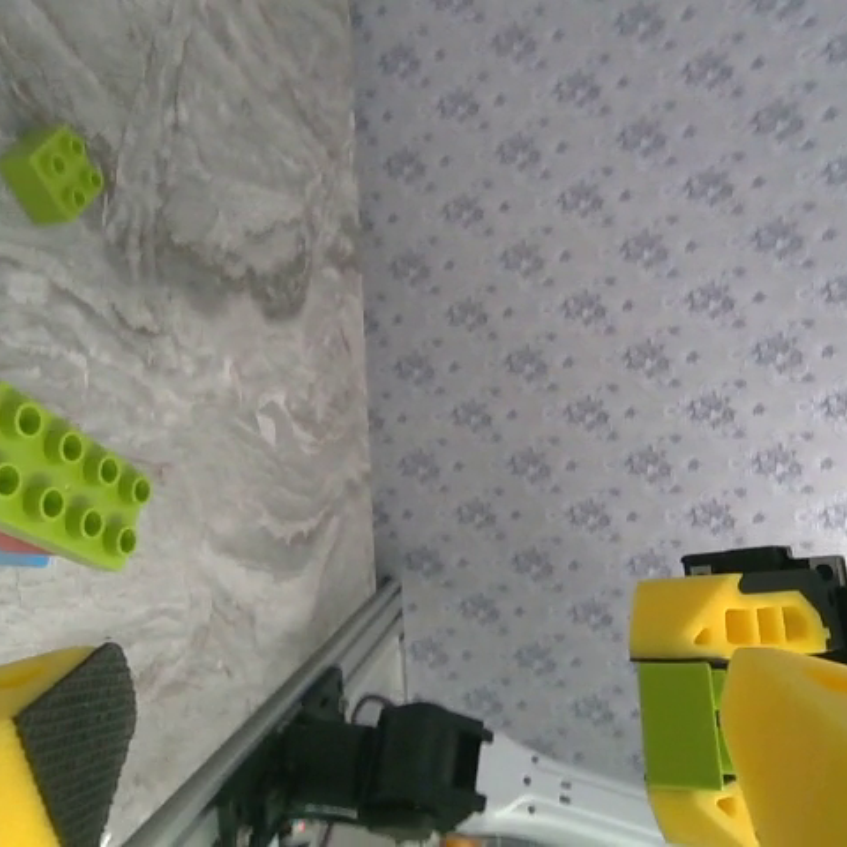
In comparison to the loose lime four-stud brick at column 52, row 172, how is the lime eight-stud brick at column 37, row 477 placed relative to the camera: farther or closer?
closer
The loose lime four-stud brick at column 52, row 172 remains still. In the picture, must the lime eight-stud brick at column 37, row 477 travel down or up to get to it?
up
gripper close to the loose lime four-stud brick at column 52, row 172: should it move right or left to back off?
right
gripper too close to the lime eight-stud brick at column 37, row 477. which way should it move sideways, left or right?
right
